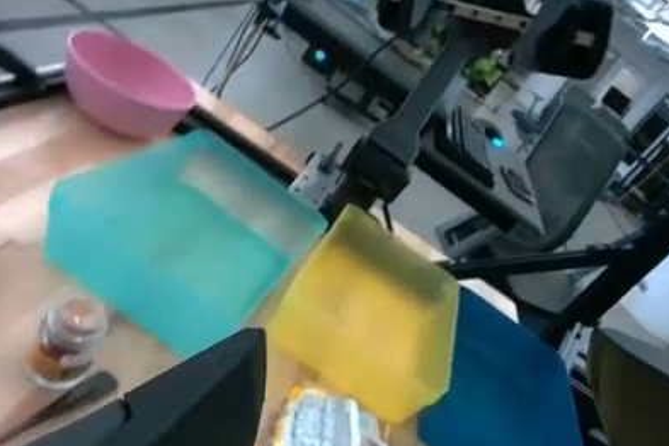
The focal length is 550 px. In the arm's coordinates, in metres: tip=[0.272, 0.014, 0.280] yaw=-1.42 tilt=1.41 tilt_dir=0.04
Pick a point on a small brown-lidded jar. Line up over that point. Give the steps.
Small brown-lidded jar: pixel (75, 322)
Spot straight below the gripper: below the picture
Gap right in the picture ≈ -0.091 m
Gap up in the picture ≈ 0.199 m
Picture right, in the arm's axes = (cos(yaw), sin(yaw)) = (cos(-1.42), sin(-1.42)) = (0.150, -0.989)
Picture up, in the arm's axes = (-sin(yaw), cos(yaw)) = (0.989, 0.150)
Move = gap right × picture right + gap up × picture up = -0.091 × (0.150, -0.989) + 0.199 × (0.989, 0.150) = (0.183, 0.120) m
Goal = tip + move = (0.272, 0.014) + (0.183, 0.120) = (0.455, 0.134) m
Length of the move = √(0.183² + 0.120²) = 0.219 m
Lined up already (within 0.02 m)? 0.219 ≥ 0.02, so no
